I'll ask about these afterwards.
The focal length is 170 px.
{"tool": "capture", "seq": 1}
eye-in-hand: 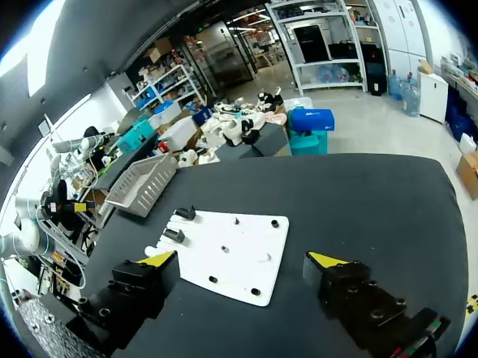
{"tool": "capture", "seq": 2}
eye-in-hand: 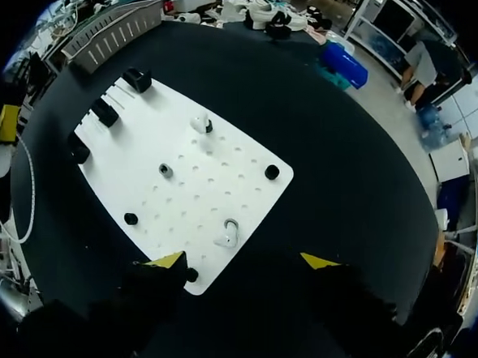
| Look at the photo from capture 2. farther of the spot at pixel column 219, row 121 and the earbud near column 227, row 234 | spot at pixel column 219, row 121 |
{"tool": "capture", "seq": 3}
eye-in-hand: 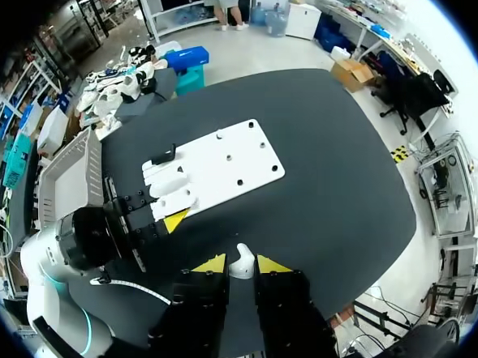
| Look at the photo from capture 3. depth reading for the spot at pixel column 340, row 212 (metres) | 0.341 |
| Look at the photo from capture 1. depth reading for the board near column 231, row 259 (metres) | 0.273 |
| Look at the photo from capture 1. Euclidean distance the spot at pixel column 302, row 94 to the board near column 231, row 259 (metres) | 3.040 |
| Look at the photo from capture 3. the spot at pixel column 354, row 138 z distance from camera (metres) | 0.402 |
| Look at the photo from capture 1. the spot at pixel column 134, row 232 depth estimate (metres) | 0.466 |
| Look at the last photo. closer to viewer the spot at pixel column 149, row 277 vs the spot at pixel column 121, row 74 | spot at pixel column 149, row 277 |
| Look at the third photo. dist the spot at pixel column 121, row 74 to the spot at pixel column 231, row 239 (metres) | 1.178 |
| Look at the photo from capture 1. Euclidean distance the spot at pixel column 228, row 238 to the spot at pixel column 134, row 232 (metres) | 0.363 |
